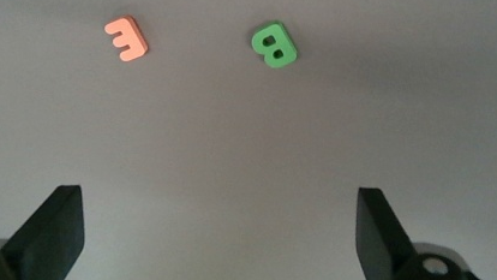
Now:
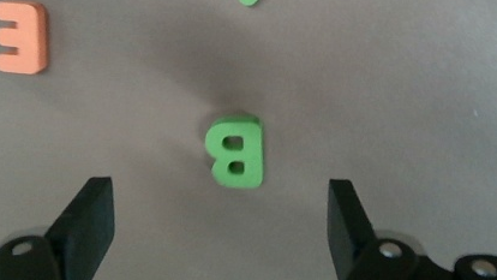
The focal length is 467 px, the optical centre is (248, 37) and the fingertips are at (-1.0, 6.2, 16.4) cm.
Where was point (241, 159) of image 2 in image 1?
[278, 48]
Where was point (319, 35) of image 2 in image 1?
out of view
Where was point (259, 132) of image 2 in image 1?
[281, 28]
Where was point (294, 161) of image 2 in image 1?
[311, 34]
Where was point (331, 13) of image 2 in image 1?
out of view
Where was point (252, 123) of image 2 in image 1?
[274, 24]
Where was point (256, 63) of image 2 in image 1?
out of view
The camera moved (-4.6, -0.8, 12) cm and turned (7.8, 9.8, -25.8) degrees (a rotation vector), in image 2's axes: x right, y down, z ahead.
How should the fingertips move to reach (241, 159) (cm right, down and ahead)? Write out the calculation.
Match in image 1: (278, 48)
Lens distortion: small
With the camera's turn undone = (278, 48) rotated by (-7.8, -9.8, 25.8) degrees = (178, 105)
Parallax in x = 178 − 241 = -63 px
Pixels from centre = 178 − 248 = -70 px
Depth = (focal length × move right − pixels from centre × move ahead) / parallax = (467 × (-4.6) − (-70) × 12) / (-63) = (-2148.2 − (-840)) / (-63) = -1308.2 / (-63) = 20.8 cm
Right of the camera = (x − centre x) × depth / focal length = (241 − 248) × 20.8 / 467 = -0.3 cm
Down from the camera = (y − centre y) × depth / focal length = (159 − 37) × 20.8 / 467 = 5.4 cm
Offset = (right, down, depth) − fingertips = (-0.3, 5.4, 20.8) − (-1.0, 6.2, 16.4) = (0.7, -0.8, 4.4) cm
Between the fingers? no
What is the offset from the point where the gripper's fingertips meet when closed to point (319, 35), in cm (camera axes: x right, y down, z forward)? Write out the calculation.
Match in image 1: out of view, so can't triangulate
Estimated depth ≈ 20.2 cm
Right of the camera = (x − centre x) × depth / focal length = (319 − 248) × 20.2 / 467 = 3.1 cm
Down from the camera = (y − centre y) × depth / focal length = (35 − 37) × 20.2 / 467 = -0.1 cm
Offset = (right, down, depth) − fingertips = (3.1, -0.1, 20.2) − (-1.0, 6.2, 16.4) = (4.1, -6.3, 3.8) cm
Between the fingers? no
